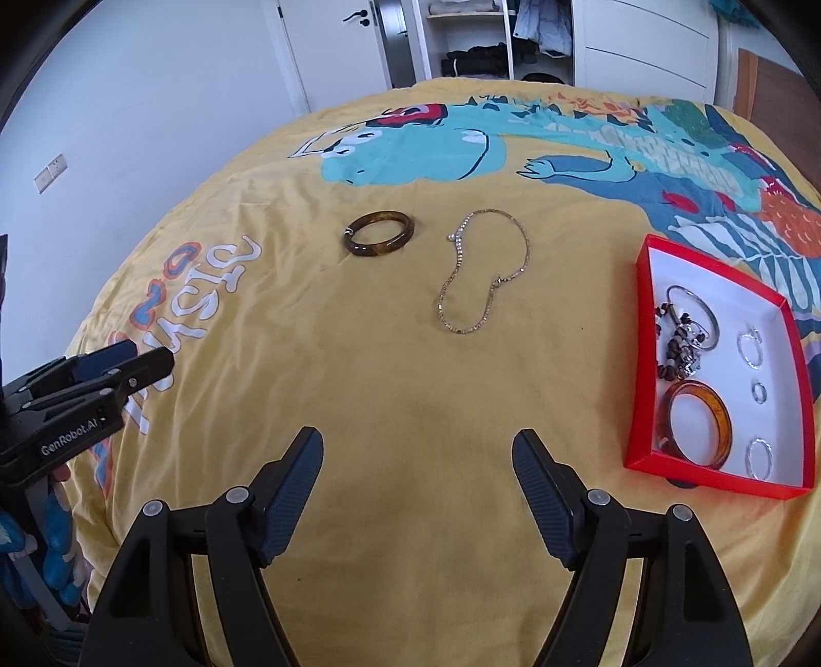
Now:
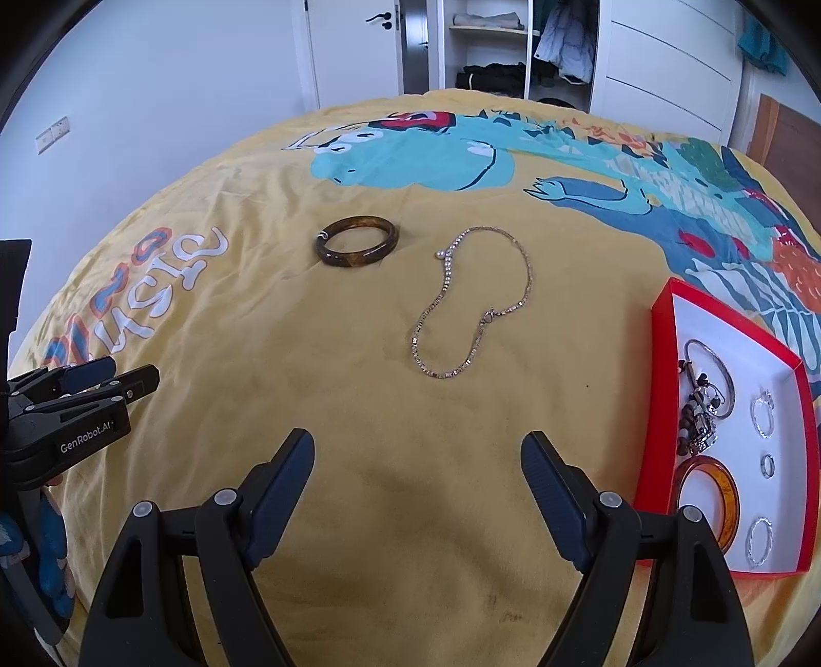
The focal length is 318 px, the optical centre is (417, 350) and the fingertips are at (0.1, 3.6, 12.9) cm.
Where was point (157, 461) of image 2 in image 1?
[234, 429]
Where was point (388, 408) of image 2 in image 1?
[424, 360]
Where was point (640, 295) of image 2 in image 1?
[624, 252]
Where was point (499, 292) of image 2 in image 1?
[503, 262]
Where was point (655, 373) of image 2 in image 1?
[640, 317]
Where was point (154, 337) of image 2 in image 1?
[209, 336]
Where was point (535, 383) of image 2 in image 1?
[539, 330]
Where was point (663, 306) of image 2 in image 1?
[643, 261]
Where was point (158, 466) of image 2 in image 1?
[235, 434]
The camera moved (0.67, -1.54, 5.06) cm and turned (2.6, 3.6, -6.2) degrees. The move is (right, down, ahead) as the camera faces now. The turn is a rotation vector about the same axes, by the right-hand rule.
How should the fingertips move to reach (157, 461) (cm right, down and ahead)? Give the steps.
In image 1: (234, 429)
Lens distortion: too large to triangulate
Depth ≈ 14.7 cm
Right of the camera ≈ -17.2 cm
Down from the camera ≈ 7.3 cm
Offset = (right, down, depth) - fingertips = (-17.2, 7.3, 14.7) - (0.1, 3.6, 12.9) = (-17.3, 3.7, 1.8) cm
Between the fingers? no
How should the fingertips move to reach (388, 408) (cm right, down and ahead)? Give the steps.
In image 1: (424, 360)
Lens distortion: small
Without the rotation = (424, 360) rotated by (-2.6, -3.6, 6.2) degrees = (402, 374)
Disparity in y = 374 - 408 = -34 px
Pixels from centre = 374 - 350 = 24 px
Depth = (focal length × move down - pixels from centre × move ahead) / disparity = (318 × (-1.54) - 24 × 5.06) / (-34) = (-489.72 - 121.44) / (-34) = -611.16 / (-34) = 18.0 cm
Right of the camera = (x - centre x) × depth / focal length = (388 - 417) × 18.0 / 318 = -1.6 cm
Down from the camera = (y - centre y) × depth / focal length = (408 - 350) × 18.0 / 318 = 3.3 cm
Offset = (right, down, depth) - fingertips = (-1.6, 3.3, 18.0) - (0.1, 3.6, 12.9) = (-1.7, -0.3, 5.1) cm
Between the fingers? no
